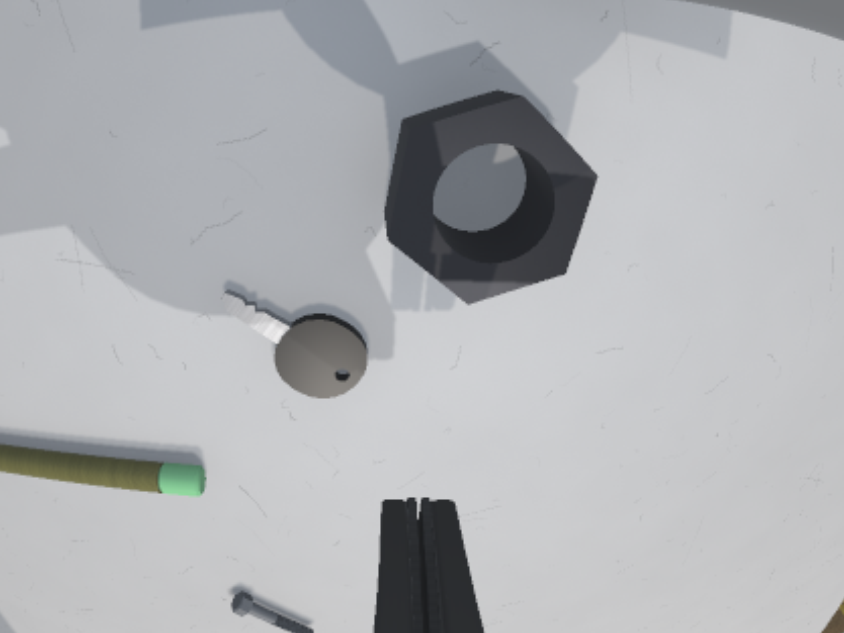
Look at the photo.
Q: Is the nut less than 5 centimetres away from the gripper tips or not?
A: nope
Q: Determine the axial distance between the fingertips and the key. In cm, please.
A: 3.9 centimetres
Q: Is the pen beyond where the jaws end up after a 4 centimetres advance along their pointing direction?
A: nope
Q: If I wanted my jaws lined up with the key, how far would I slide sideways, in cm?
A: 2.7 centimetres left
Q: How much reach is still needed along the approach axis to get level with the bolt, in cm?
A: 3.2 centimetres
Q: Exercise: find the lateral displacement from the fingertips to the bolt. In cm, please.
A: 6.5 centimetres left
